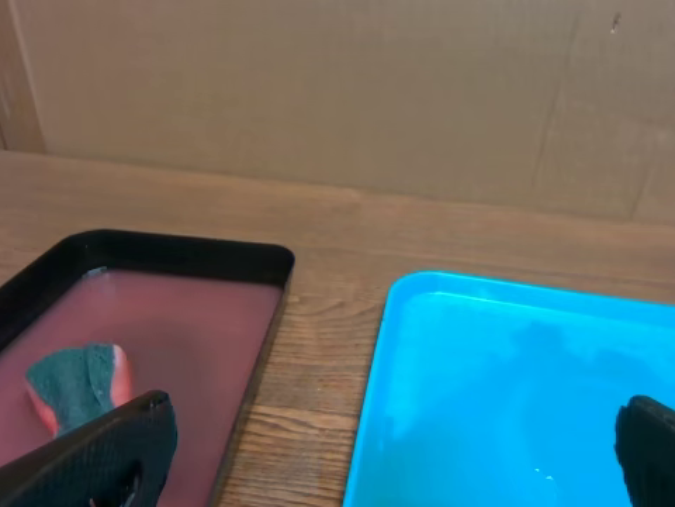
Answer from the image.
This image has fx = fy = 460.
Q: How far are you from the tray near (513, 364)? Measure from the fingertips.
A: About 274 millimeters
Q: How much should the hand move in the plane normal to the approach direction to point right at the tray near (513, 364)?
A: Right: 88 millimeters, then down: 157 millimeters
